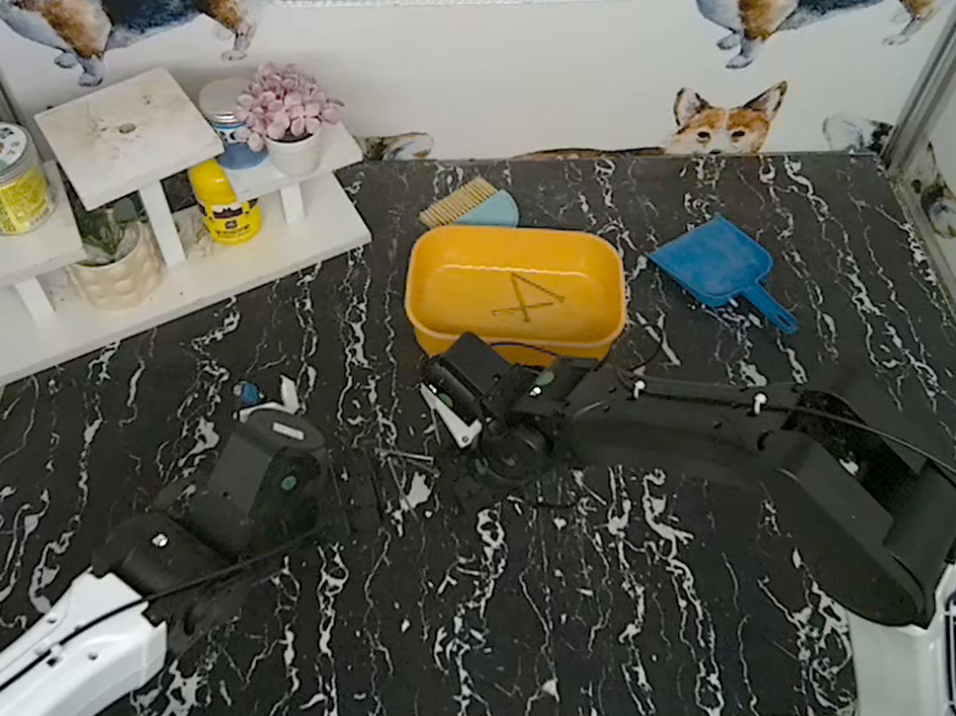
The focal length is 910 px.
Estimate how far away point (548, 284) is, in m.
1.110
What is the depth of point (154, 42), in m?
1.117
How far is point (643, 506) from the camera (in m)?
0.929
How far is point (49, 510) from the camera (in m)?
0.933
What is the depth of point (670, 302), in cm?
109.7
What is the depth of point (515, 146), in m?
1.266
